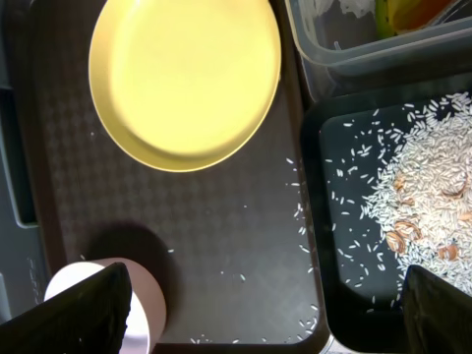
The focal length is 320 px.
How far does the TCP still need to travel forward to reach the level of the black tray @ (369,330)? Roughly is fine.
11 cm.
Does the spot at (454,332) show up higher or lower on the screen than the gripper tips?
Lower.
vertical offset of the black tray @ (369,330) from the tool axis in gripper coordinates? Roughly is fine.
Down 15 cm.
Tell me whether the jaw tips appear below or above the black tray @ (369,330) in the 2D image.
Above.
